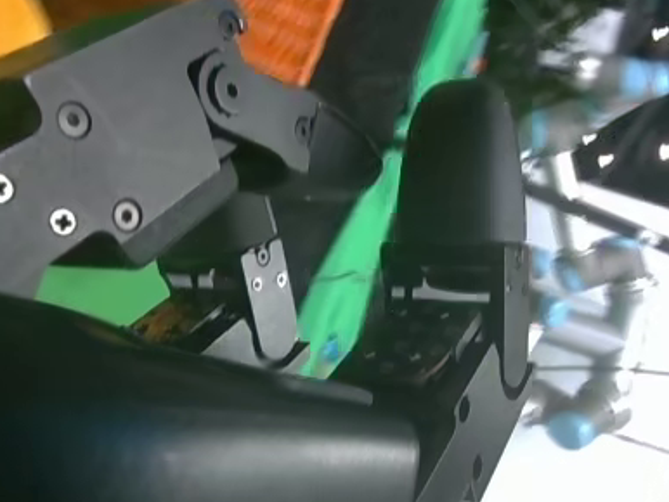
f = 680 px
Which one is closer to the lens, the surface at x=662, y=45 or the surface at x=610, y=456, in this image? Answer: That's the surface at x=610, y=456.
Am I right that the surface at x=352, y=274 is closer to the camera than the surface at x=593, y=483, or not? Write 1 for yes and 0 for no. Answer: 1
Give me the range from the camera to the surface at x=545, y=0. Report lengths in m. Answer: 4.83 m or so.
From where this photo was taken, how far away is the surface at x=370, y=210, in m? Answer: Roughly 1.02 m from the viewpoint.
